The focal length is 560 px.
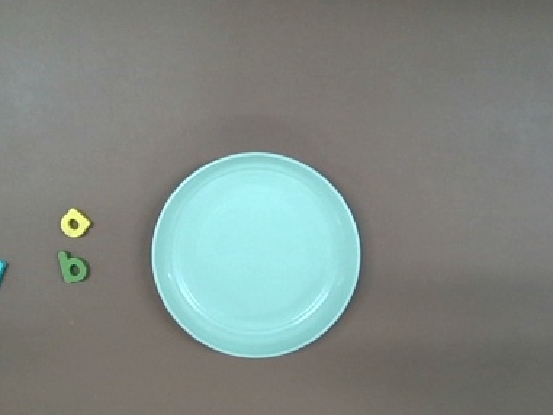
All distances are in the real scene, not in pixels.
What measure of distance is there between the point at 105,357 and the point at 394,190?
0.338m

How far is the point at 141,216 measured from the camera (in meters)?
0.554

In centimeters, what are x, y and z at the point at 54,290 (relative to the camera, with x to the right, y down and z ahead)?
(-22.6, 8.5, 55.6)

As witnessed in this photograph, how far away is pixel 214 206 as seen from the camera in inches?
21.57

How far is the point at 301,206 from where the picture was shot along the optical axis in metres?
0.550

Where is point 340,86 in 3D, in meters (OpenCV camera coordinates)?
(0.061, -0.116, 0.551)

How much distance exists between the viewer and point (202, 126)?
0.550 meters

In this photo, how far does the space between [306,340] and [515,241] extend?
0.230 meters

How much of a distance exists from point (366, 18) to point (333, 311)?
282mm

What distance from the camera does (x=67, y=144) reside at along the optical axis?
54.6cm

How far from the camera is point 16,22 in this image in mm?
536

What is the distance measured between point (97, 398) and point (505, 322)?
1.401 feet

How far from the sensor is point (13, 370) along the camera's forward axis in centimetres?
56.1

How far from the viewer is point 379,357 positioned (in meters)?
0.572

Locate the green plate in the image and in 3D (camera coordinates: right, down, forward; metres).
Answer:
[256,254], at (-0.020, 0.047, 0.554)
